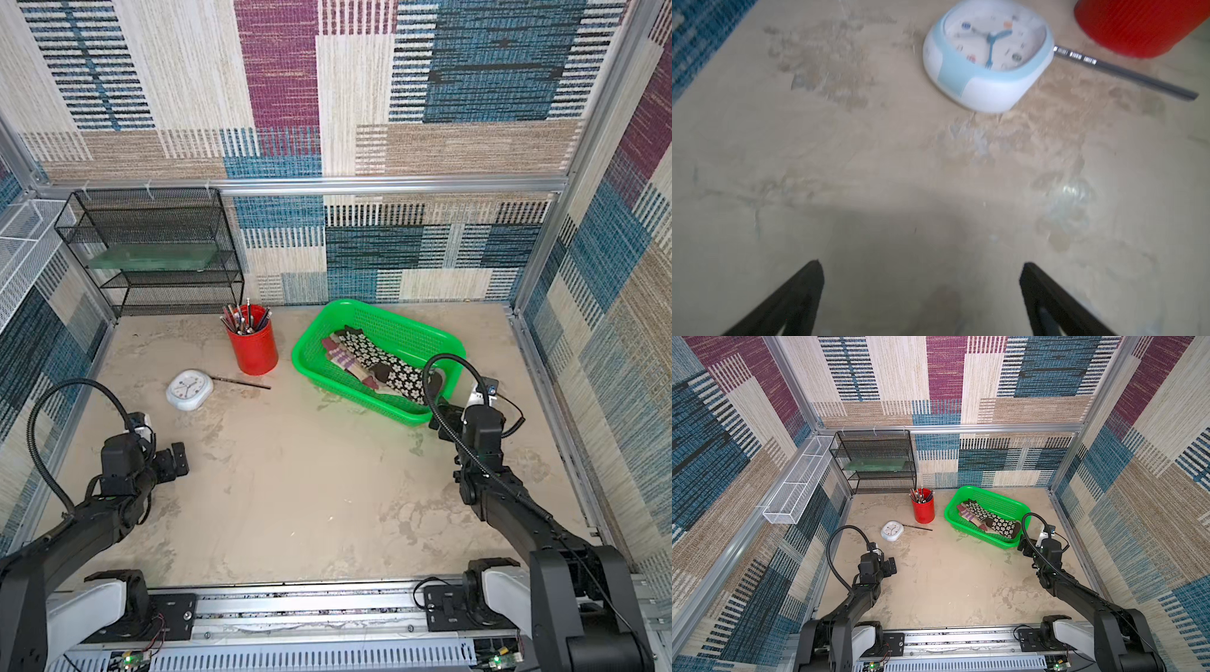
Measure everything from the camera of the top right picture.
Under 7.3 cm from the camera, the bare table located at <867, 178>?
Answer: no
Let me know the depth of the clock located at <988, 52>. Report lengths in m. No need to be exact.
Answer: 0.15 m
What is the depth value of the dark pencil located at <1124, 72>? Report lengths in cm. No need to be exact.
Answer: 21 cm
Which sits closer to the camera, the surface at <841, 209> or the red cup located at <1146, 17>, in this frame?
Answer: the surface at <841, 209>
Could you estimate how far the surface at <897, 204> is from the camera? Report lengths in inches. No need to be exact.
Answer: 5 in
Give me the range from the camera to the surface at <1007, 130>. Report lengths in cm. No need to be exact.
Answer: 17 cm
